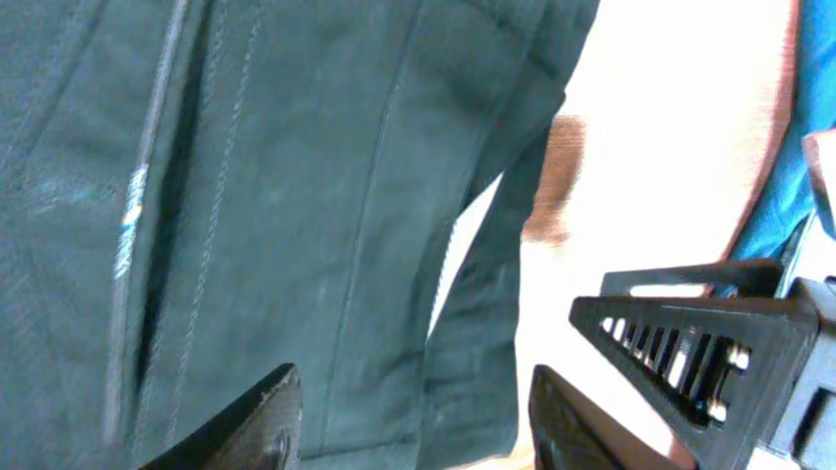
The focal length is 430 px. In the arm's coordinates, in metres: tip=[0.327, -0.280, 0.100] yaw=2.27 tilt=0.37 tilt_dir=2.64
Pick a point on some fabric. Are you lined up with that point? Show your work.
Fabric: pixel (353, 110)
Where the gripper would land: (333, 237)
Offset right in the image ≈ 0.012 m
Offset up in the image ≈ 0.056 m
Image right, in the arm's axes = (cos(yaw), sin(yaw)) = (cos(2.27), sin(2.27)) = (-0.644, 0.765)
Image up, in the arm's axes = (-sin(yaw), cos(yaw)) = (-0.765, -0.644)
Move = offset right × image right + offset up × image up = 0.012 × (-0.644, 0.765) + 0.056 × (-0.765, -0.644) = (-0.051, -0.027) m
New position = tip + move = (0.327, -0.280) + (-0.051, -0.027) = (0.276, -0.307) m
Distance to move = √((-0.051)² + (-0.027)²) = 0.058 m
Lined up (within 0.02 m)? 0.058 ≥ 0.02, so no
